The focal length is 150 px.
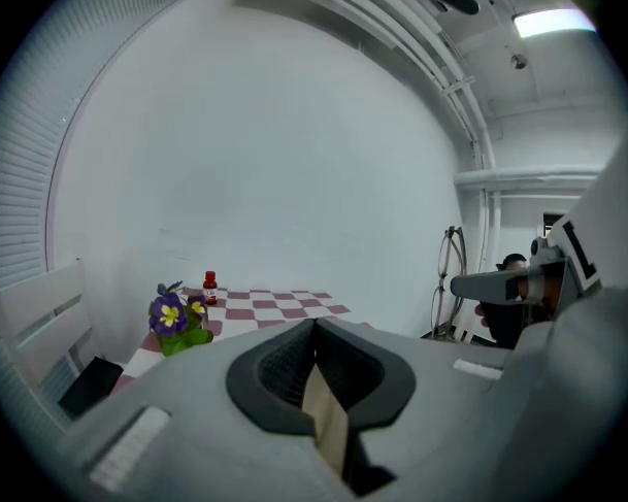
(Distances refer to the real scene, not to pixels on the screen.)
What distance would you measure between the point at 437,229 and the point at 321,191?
4.197 feet

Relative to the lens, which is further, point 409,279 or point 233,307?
point 409,279

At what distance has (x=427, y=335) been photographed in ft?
4.90

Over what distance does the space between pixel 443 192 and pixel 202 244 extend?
199.3cm

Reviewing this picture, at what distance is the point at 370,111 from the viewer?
765 millimetres

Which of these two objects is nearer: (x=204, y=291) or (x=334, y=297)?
(x=204, y=291)

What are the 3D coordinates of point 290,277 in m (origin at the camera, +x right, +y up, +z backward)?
(-0.107, -0.122, -0.695)

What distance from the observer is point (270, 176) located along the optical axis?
597 millimetres

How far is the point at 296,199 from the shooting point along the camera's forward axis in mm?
658

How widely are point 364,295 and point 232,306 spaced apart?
73.7 cm

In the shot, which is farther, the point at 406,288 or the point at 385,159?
the point at 406,288

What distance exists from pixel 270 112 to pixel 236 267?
0.70 m

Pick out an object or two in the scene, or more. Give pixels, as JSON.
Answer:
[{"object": "glasses", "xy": [461, 253]}]

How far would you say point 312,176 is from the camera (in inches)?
26.52

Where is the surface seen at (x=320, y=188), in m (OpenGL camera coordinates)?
(0.029, 0.295, -0.697)

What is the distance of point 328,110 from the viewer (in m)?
0.65

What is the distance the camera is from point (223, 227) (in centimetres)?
55.1

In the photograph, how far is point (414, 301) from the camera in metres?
1.21
